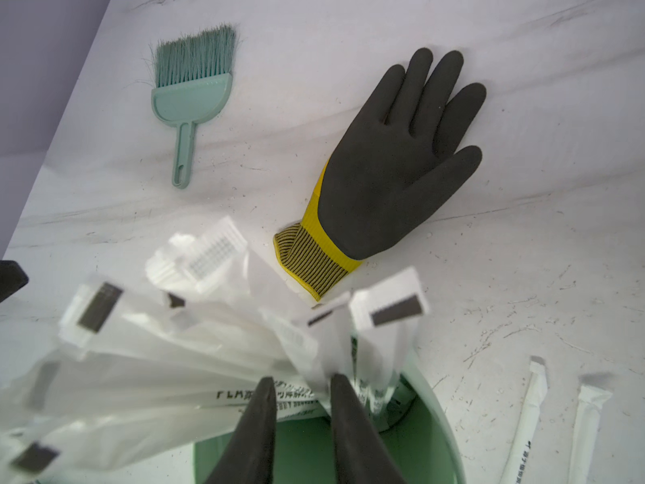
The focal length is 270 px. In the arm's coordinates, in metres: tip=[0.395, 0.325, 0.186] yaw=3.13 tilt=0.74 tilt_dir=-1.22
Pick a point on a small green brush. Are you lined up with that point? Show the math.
Small green brush: pixel (191, 63)
Going straight down, the gripper lands at: (302, 391)
Error right in the picture ≈ -0.199 m
Error up in the picture ≈ 0.309 m
Picture right, in the arm's axes = (cos(yaw), sin(yaw)) = (cos(3.13), sin(3.13)) = (-1.000, 0.012)
Picture up, in the arm's axes = (-sin(yaw), cos(yaw)) = (-0.012, -1.000)
Move = error right · picture right + error up · picture up = -0.199 · (-1.000, 0.012) + 0.309 · (-0.012, -1.000) = (0.195, -0.311) m
Target = tip + move = (0.395, 0.325) + (0.195, -0.311) = (0.590, 0.014) m
Distance to move = √(0.195² + (-0.311)²) = 0.367 m
Lined up (within 0.02 m)? 0.367 ≥ 0.02, so no
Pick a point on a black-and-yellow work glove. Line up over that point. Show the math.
Black-and-yellow work glove: pixel (395, 168)
Going straight down, the gripper lands at: (302, 391)
Error right in the picture ≈ 0.041 m
Error up in the picture ≈ 0.137 m
Picture right, in the arm's axes = (cos(yaw), sin(yaw)) = (cos(3.13), sin(3.13)) = (-1.000, 0.012)
Picture up, in the arm's axes = (-sin(yaw), cos(yaw)) = (-0.012, -1.000)
Move = error right · picture right + error up · picture up = 0.041 · (-1.000, 0.012) + 0.137 · (-0.012, -1.000) = (-0.043, -0.137) m
Target = tip + move = (0.395, 0.325) + (-0.043, -0.137) = (0.352, 0.188) m
Distance to move = √((-0.043)² + (-0.137)²) = 0.144 m
Lined up before moving (within 0.02 m)? 0.144 ≥ 0.02, so no
